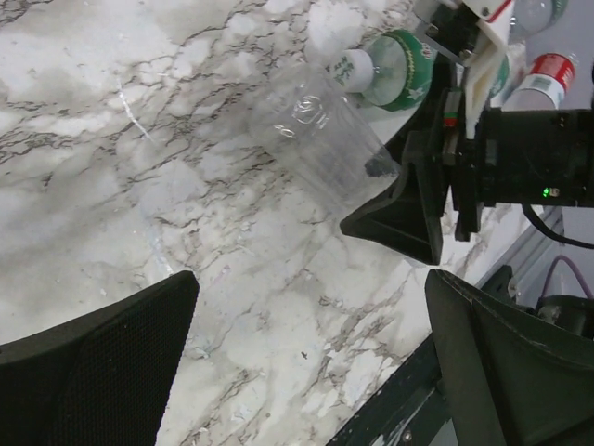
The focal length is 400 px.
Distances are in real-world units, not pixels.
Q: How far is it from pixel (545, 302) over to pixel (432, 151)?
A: approximately 14.2in
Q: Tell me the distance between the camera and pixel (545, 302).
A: approximately 17.8in
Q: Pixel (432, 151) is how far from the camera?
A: approximately 7.9in
